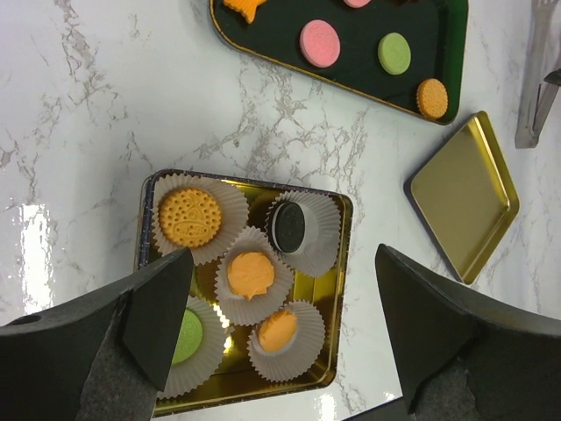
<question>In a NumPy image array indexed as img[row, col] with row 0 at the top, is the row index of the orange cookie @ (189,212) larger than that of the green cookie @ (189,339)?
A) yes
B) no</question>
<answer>B</answer>
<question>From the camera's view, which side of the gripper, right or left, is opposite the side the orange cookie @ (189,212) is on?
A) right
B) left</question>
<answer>A</answer>
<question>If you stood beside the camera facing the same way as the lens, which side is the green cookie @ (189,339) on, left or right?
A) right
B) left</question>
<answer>B</answer>
